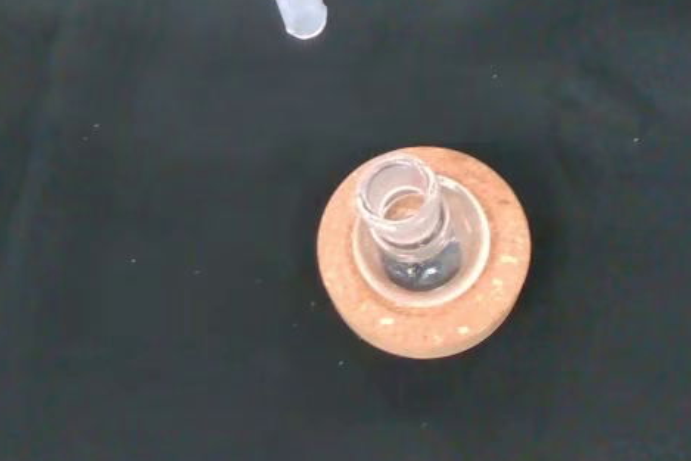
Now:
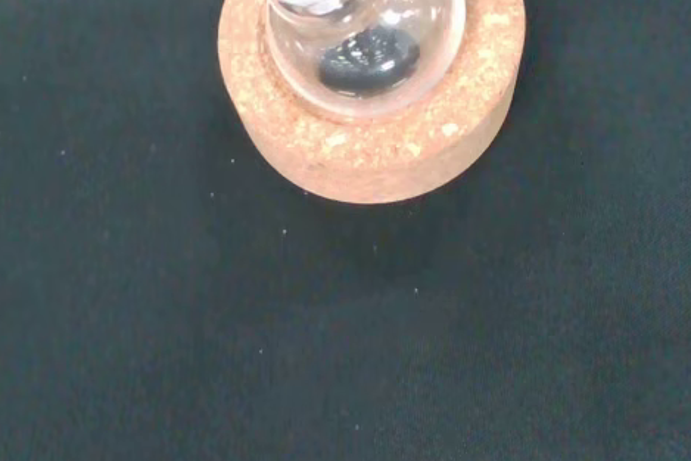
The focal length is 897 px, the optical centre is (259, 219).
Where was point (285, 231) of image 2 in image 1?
[342, 363]
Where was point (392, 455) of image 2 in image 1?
out of view
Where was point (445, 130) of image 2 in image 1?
[460, 330]
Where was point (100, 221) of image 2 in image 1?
[216, 328]
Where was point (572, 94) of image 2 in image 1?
[557, 308]
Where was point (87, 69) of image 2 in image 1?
[223, 215]
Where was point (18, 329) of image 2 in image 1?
[150, 393]
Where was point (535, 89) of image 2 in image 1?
[533, 298]
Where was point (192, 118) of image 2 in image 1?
[291, 267]
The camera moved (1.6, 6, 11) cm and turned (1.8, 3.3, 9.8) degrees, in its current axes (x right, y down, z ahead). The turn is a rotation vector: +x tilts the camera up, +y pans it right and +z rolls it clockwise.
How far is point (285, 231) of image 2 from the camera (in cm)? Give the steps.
Same point in image 1: (342, 363)
Lens distortion: small
With the camera's turn undone = (342, 363) rotated by (-1.8, -3.3, -9.8) degrees = (316, 379)
Parallax in y = 379 - 231 = 148 px
Pixels from centre = 379 - 219 = 160 px
Depth = (focal length × move down - pixels from centre × move ahead) / parallax = (897 × 6 - 160 × 11) / 148 = (5382 - 1760) / 148 = 3622 / 148 = 24.5 cm
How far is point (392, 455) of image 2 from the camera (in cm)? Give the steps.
Same point in image 1: out of view, so can't triangulate
Depth ≈ 22.4 cm
